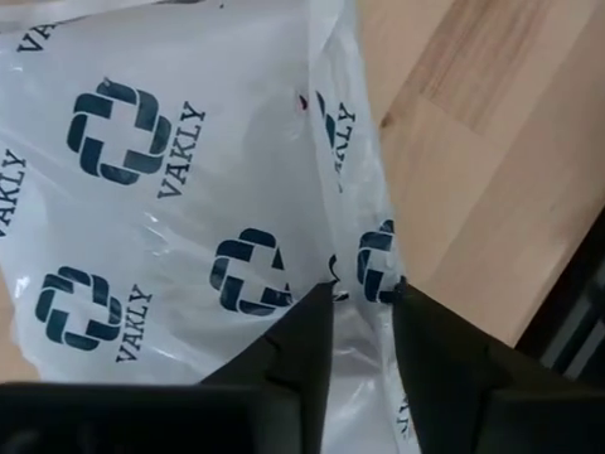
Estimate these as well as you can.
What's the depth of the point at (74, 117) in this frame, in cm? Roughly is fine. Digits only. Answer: 13
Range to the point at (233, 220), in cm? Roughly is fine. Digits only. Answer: 13
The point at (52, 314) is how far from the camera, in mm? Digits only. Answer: 131
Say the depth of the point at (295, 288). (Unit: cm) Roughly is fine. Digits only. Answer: 13
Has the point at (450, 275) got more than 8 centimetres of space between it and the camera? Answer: yes
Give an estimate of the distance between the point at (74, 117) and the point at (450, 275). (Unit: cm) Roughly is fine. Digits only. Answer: 14
